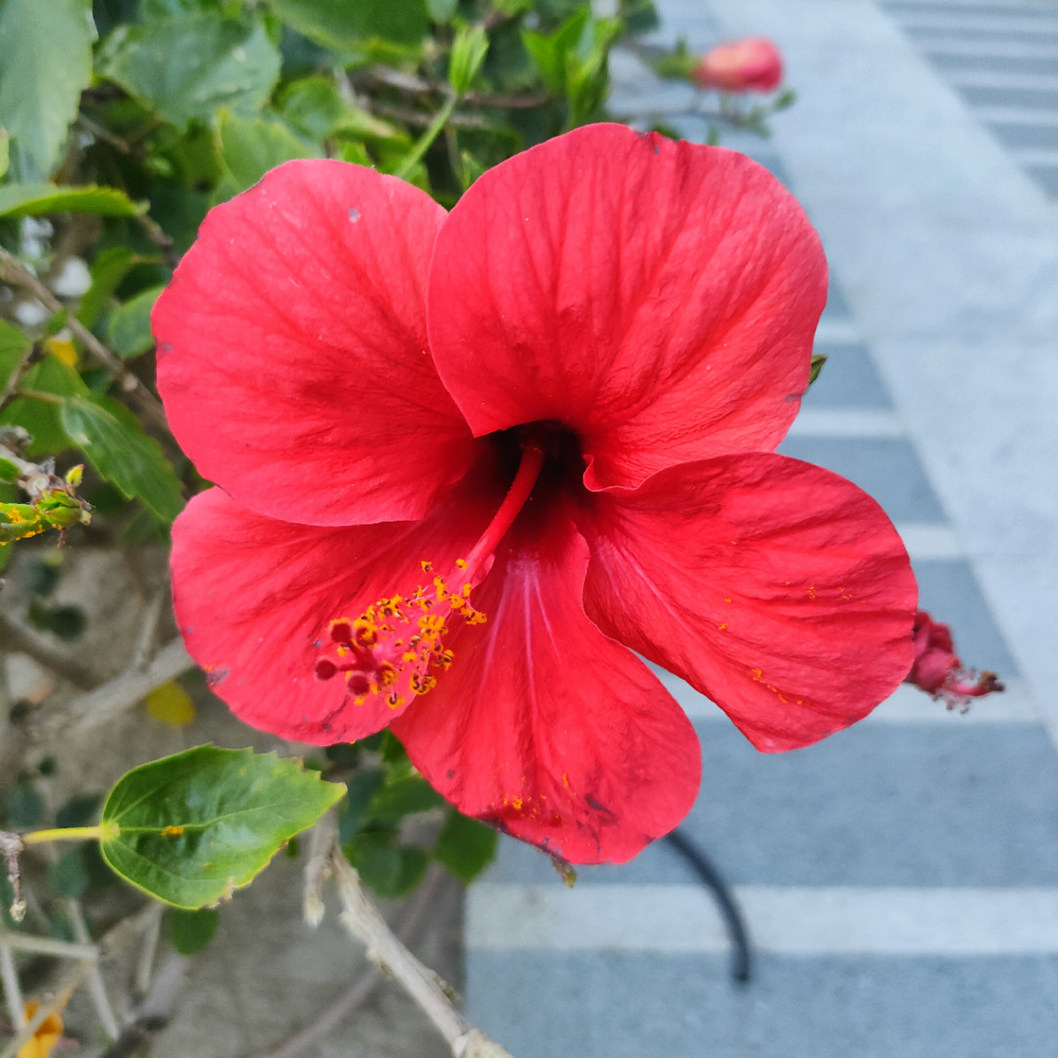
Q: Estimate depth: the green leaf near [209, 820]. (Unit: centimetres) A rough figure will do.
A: That's 19 centimetres.
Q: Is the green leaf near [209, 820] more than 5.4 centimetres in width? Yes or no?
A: No.
